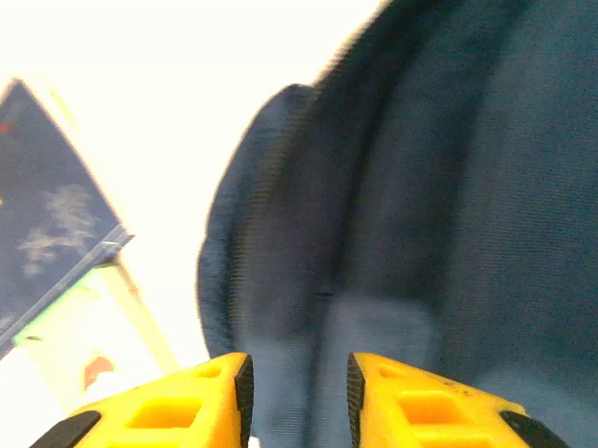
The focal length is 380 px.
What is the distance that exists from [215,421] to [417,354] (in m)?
0.112

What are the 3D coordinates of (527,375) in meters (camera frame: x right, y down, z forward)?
(0.083, 0.055, 0.136)

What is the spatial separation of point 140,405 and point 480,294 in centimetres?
12.0

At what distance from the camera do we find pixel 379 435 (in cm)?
6.4

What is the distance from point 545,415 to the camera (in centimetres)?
13.5

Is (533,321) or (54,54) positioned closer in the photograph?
(533,321)

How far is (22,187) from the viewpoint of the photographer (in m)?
0.271

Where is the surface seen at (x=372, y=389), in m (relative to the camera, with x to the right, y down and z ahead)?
(0.014, 0.031, 0.071)

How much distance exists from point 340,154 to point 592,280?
4.01 inches

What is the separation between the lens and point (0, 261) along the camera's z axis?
281 millimetres

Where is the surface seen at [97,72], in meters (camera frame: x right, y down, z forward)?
(-0.131, -0.099, 0.245)

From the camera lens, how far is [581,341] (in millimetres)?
129

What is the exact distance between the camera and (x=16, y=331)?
10.93 inches

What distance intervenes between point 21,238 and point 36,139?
7.3cm

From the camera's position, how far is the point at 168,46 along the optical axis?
228mm

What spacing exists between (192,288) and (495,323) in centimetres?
16.4

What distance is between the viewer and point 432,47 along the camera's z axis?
157mm

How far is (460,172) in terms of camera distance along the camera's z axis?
0.490ft

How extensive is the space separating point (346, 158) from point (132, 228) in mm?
153

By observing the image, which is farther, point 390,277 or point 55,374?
point 55,374

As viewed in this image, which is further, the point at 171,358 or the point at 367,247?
the point at 171,358
